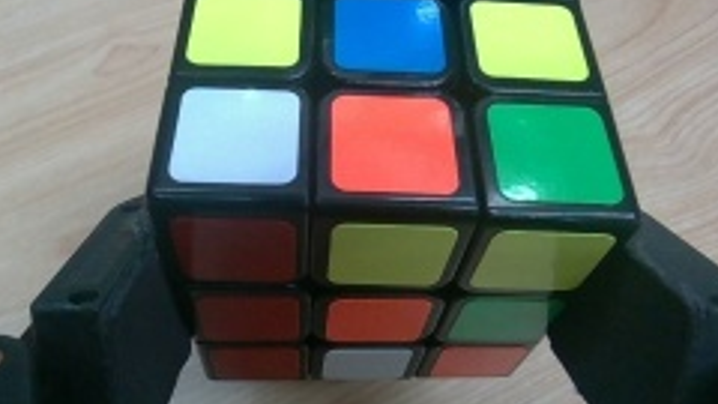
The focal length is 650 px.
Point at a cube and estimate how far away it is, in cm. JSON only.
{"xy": [393, 139], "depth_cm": 8.0}
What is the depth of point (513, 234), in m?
0.079
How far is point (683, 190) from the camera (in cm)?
18.3
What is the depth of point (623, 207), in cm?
7.7
